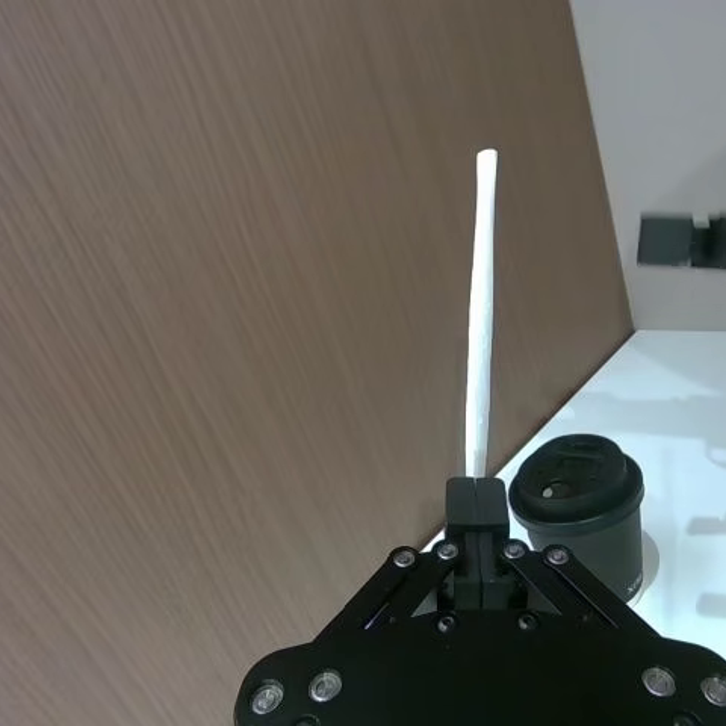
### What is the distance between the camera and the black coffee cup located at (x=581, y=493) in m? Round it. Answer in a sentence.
The black coffee cup located at (x=581, y=493) appears at a camera distance of 0.36 m.

